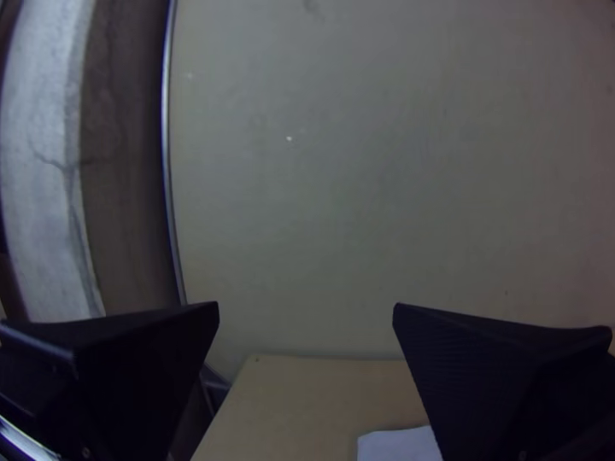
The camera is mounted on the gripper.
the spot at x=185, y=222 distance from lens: 63.8 centimetres
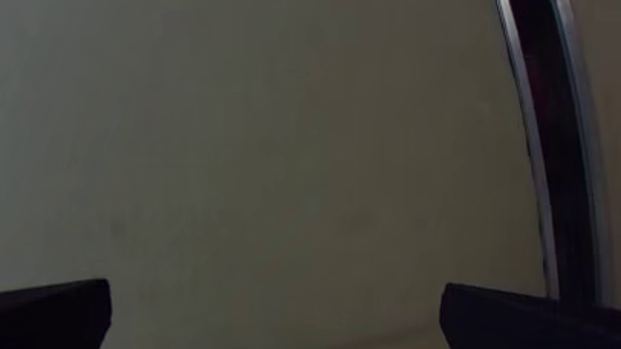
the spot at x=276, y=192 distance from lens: 56.7 centimetres
